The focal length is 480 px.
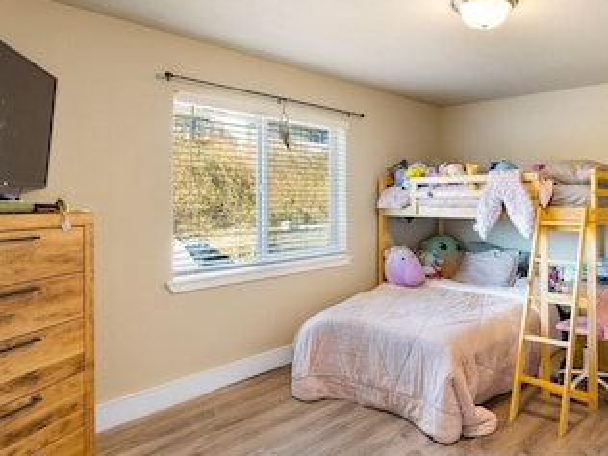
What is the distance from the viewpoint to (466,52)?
9.84 feet

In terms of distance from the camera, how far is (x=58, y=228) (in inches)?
89.6

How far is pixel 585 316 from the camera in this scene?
3008 mm

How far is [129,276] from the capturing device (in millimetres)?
3127

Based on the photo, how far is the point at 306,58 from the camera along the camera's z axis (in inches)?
135

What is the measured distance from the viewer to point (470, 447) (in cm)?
248

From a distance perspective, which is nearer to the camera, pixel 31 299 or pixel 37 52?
pixel 31 299

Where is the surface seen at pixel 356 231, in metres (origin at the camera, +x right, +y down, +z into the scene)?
(0.51, 0.03, 4.24)

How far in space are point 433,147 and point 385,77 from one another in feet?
4.31

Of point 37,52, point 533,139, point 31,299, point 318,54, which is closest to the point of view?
point 31,299

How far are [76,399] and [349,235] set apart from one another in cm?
233

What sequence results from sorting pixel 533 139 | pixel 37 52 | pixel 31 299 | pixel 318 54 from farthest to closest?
pixel 533 139 > pixel 318 54 > pixel 37 52 > pixel 31 299

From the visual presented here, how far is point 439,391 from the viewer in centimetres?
258

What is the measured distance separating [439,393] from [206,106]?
2.34 m

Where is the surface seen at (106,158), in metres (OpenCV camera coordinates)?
(-1.05, -0.40, 3.01)

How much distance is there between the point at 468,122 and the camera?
460 centimetres

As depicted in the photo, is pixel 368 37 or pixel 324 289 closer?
pixel 368 37

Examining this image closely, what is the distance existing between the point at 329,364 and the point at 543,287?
148 cm

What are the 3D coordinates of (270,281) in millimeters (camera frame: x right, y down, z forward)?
(-193, 390, 3751)

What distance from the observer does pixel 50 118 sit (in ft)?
8.45

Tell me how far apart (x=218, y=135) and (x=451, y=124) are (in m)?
2.52

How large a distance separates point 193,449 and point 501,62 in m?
3.06

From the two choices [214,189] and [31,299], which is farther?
[214,189]
